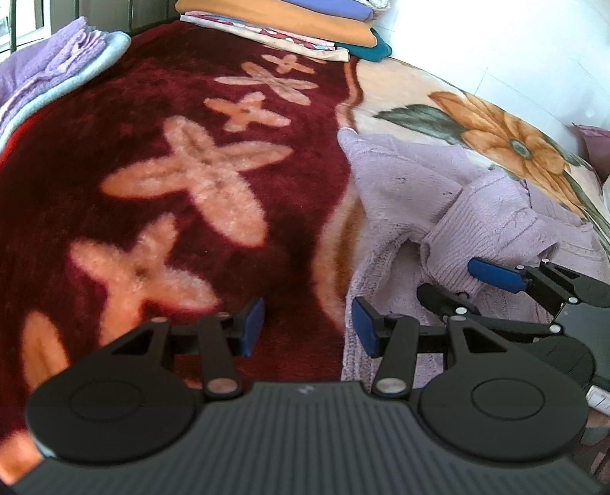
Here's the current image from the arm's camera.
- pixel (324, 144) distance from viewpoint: 30.2 cm
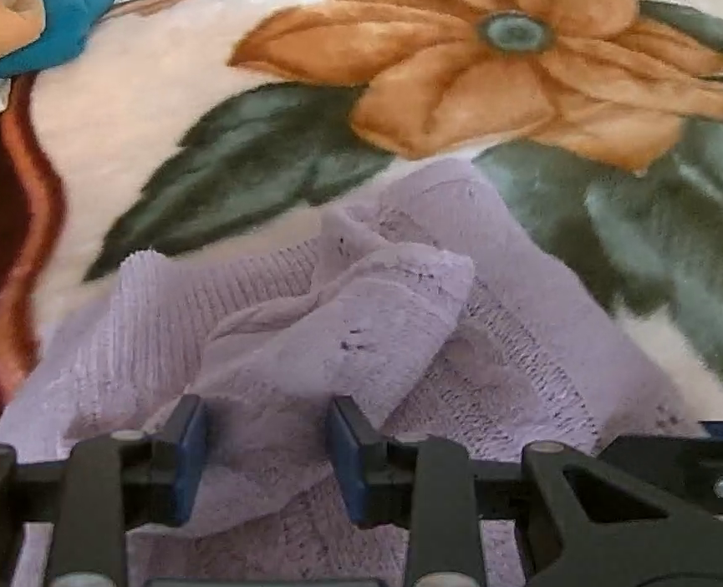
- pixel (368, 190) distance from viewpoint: 35.4 cm
